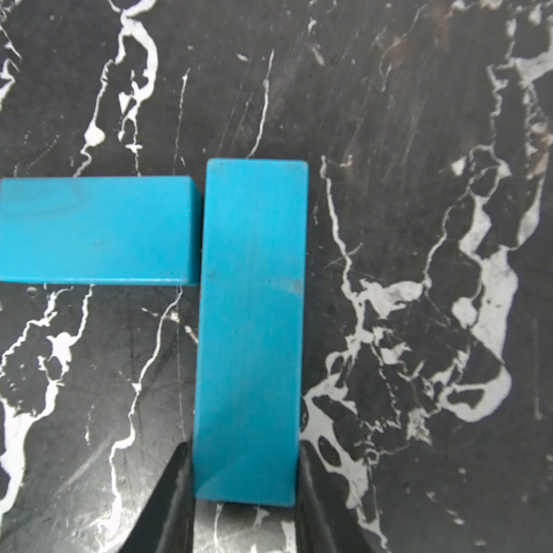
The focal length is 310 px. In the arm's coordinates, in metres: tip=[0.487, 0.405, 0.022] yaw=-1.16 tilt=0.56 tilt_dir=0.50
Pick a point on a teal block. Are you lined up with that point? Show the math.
Teal block: at (246, 434)
Going straight down, the gripper lands at: (249, 456)
Offset right in the picture ≈ 0.000 m
Offset up in the picture ≈ 0.012 m
Picture right, in the arm's axes = (cos(yaw), sin(yaw)) = (cos(-1.16), sin(-1.16)) = (0.399, -0.917)
Picture up, in the arm's axes = (-sin(yaw), cos(yaw)) = (0.917, 0.399)
Move = offset right × picture right + offset up × picture up = 0.000 × (0.399, -0.917) + 0.012 × (0.917, 0.399) = (0.011, 0.005) m
New position = tip + move = (0.487, 0.405) + (0.011, 0.005) = (0.498, 0.410) m
Distance to move = √(0.011² + 0.005²) = 0.012 m
Lined up (within 0.02 m)? 0.012 < 0.02, so yes
